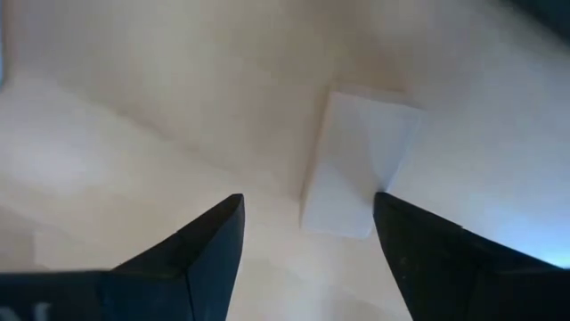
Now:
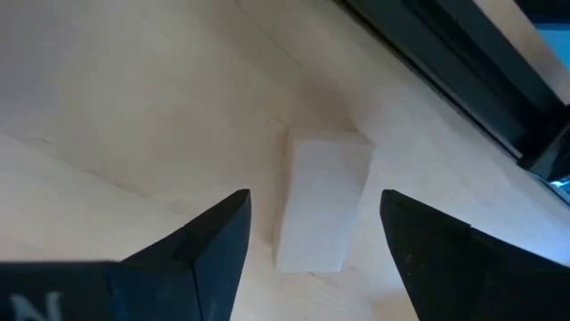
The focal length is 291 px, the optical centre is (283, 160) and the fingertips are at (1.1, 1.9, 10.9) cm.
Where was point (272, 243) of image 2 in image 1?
[300, 200]
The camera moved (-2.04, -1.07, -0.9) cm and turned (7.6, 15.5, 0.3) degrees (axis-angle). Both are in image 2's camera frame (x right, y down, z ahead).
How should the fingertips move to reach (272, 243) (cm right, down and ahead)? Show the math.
In image 1: (300, 200)
Lens distortion: small
Without the rotation = (300, 200) rotated by (-7.6, -15.5, -0.3) degrees = (220, 242)
Shift in x = 220 - 272 = -52 px
Pixels from centre = 220 - 283 = -63 px
Depth = (focal length × move right - pixels from centre × move ahead) / shift = (291 × (-2.04) - (-63) × (-0.9)) / (-52) = (-593.64 - 56.7) / (-52) = -650.34 / (-52) = 12.5 cm
Right of the camera = (x - centre x) × depth / focal length = (272 - 283) × 12.5 / 291 = -0.5 cm
Down from the camera = (y - centre y) × depth / focal length = (243 - 160) × 12.5 / 291 = 3.6 cm
Offset = (right, down, depth) - fingertips = (-0.5, 3.6, 12.5) - (1.1, 1.9, 10.9) = (-1.6, 1.7, 1.6) cm
Is that point where the fingertips would close? no
